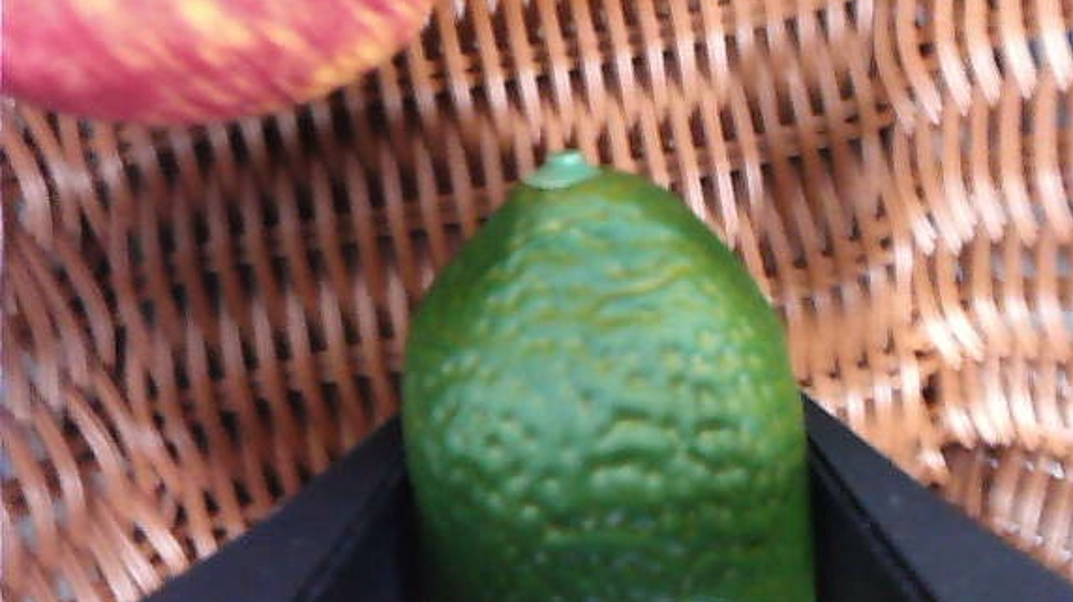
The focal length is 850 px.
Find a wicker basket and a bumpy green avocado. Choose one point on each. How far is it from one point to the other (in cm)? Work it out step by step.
Wicker basket: pixel (976, 132), depth ≈ 13.1 cm
Bumpy green avocado: pixel (610, 434), depth ≈ 8.3 cm
Difference across the image ≈ 6.5 cm
Depth difference = 13.1 − 8.3 = 4.8 cm
Distance = √(difference across the image² + depth difference²) = √(6.5² + 4.8²) = 8.1 cm
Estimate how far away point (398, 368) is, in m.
0.144
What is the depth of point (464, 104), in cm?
14.0
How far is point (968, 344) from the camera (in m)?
0.144
